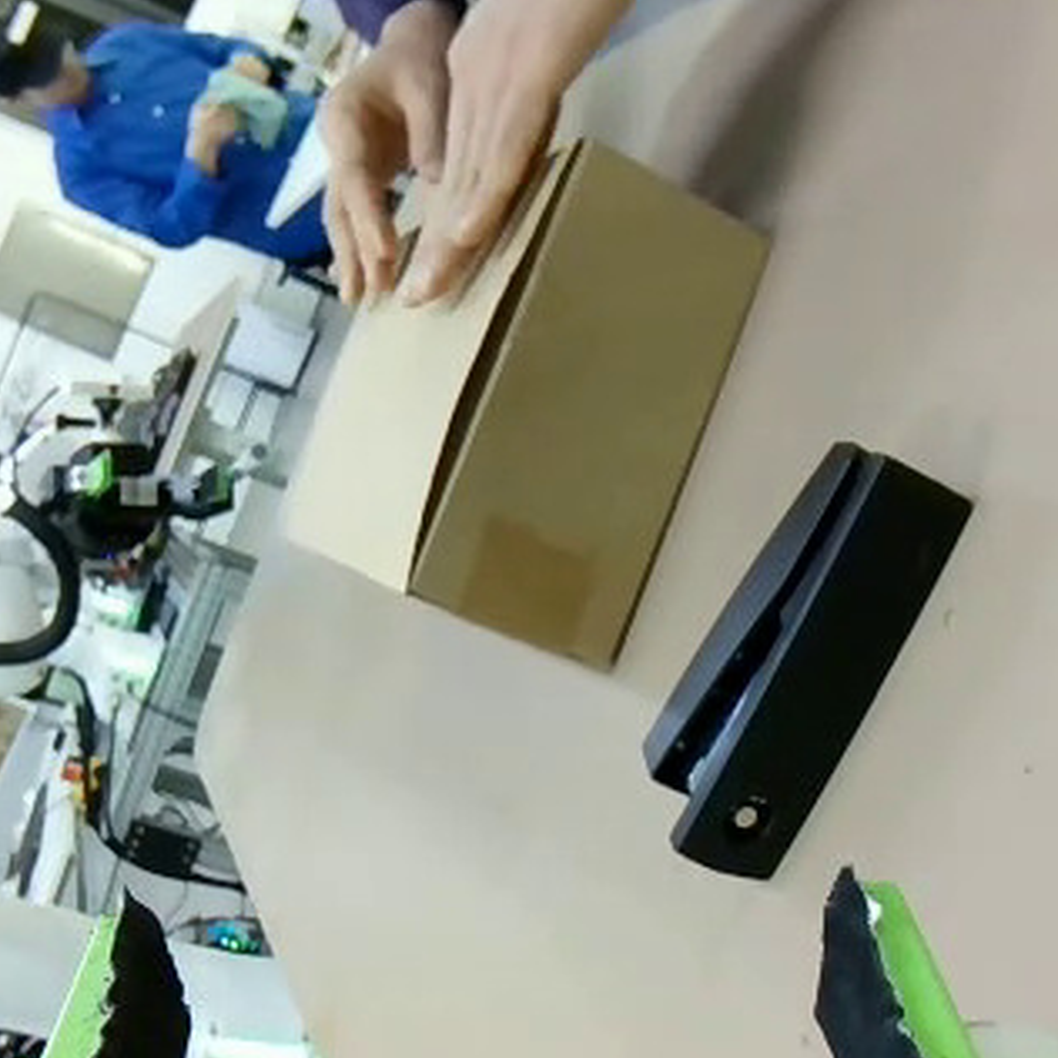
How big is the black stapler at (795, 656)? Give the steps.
Real size ≈ 12.1 cm
Endpoints: (684, 851), (906, 465)
Size in pixels = sqrt((906 - 684)^2 + (851 - 465)^2) = 445 px
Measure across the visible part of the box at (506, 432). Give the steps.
Real size ≈ 18.1 cm
Endpoints: (440, 605), (613, 152)
Size in pixels = sqrt((613 - 440)^2 + (605 - 152)^2) = 485 px
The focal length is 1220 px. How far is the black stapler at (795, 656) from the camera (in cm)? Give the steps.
Depth = focal length * real size / size in pixels = 1220 * 12.1 / 445 = 33.2 cm
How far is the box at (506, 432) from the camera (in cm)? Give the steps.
Depth = focal length * real size / size in pixels = 1220 * 18.1 / 485 = 45.5 cm
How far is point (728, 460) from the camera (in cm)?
43.7
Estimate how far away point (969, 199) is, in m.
0.354
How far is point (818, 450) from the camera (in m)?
0.388
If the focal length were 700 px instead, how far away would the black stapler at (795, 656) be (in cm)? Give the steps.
Depth = focal length * real size / size in pixels = 700 * 12.1 / 445 = 19.0 cm
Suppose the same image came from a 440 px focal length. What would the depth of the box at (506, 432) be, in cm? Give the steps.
Depth = focal length * real size / size in pixels = 440 * 18.1 / 485 = 16.4 cm
